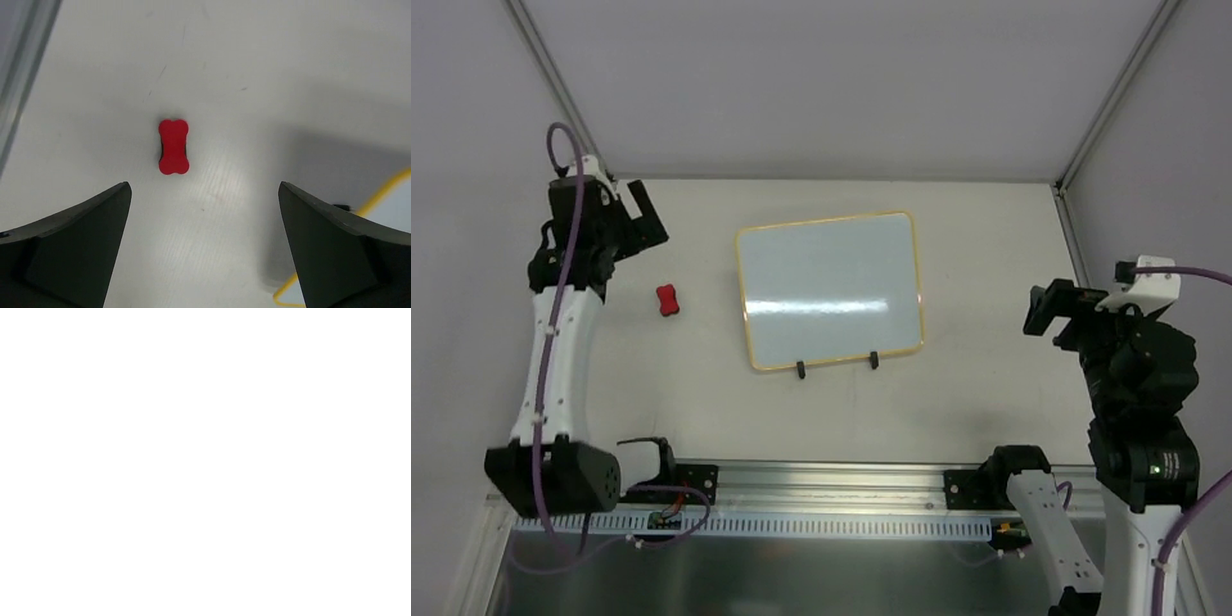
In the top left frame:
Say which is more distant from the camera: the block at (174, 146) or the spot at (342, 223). The block at (174, 146).
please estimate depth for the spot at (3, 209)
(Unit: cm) 33 centimeters.
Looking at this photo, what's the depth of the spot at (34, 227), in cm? 8 centimeters.
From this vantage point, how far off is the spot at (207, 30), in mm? 351 millimeters.
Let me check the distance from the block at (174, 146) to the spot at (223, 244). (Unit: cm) 16 centimeters.
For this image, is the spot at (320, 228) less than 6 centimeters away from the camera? No.
